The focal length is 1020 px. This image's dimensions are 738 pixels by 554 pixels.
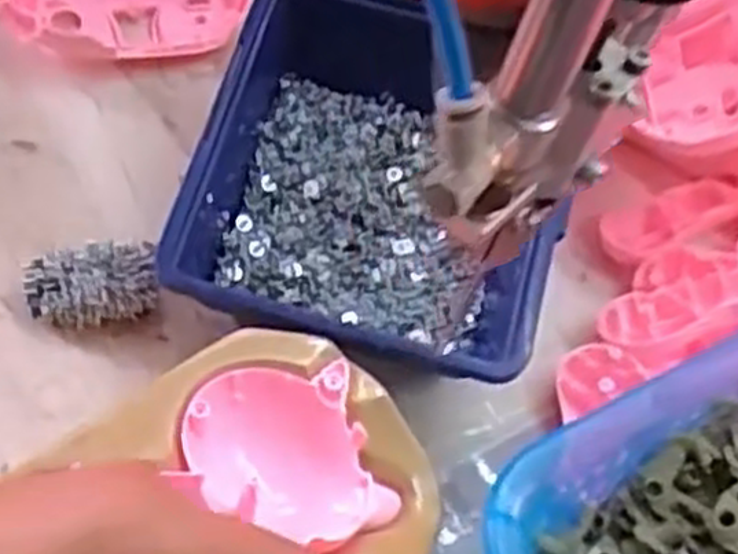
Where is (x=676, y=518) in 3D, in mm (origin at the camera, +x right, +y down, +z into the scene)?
(105, 85, 379)

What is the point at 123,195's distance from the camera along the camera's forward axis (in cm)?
46.8

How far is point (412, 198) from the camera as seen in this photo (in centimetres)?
45.8

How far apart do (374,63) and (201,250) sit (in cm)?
11.8

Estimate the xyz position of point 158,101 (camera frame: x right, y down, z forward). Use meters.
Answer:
(-0.106, -0.088, 0.501)

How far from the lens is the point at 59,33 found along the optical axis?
49.2cm

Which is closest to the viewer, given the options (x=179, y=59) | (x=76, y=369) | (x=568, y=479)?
(x=568, y=479)

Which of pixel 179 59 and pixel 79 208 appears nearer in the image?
pixel 79 208

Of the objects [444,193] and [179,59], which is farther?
[179,59]

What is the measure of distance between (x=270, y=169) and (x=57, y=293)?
11.1cm

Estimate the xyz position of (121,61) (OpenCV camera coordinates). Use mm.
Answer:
(-126, -110, 507)

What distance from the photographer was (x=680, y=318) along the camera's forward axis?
0.438 metres

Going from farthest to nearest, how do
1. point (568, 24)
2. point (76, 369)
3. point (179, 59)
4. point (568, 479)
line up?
1. point (179, 59)
2. point (76, 369)
3. point (568, 479)
4. point (568, 24)

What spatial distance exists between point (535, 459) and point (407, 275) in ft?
0.385

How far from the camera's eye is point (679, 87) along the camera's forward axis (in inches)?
17.86

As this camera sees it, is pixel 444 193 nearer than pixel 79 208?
Yes

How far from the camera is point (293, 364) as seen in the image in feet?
1.218

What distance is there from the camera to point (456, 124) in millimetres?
182

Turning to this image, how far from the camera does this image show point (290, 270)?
16.88 inches

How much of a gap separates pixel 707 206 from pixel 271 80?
0.664 ft

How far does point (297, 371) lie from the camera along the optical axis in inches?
14.60

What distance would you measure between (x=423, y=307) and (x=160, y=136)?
6.05 inches

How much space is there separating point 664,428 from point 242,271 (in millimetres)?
173
